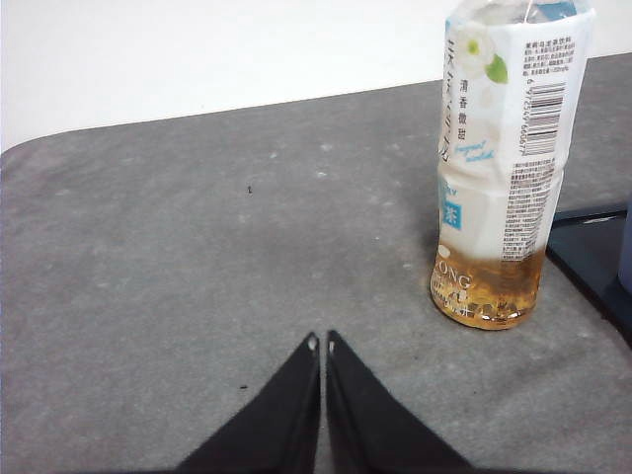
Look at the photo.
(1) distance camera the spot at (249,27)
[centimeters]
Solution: Estimated at 62.3 cm.
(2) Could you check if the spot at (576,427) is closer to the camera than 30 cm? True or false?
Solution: true
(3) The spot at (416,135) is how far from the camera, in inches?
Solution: Roughly 20.9 in.
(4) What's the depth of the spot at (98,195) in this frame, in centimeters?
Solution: Depth: 48.7 cm.
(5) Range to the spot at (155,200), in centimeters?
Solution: That's 46.1 cm.
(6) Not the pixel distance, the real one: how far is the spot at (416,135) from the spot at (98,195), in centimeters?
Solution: It's about 36.3 cm.
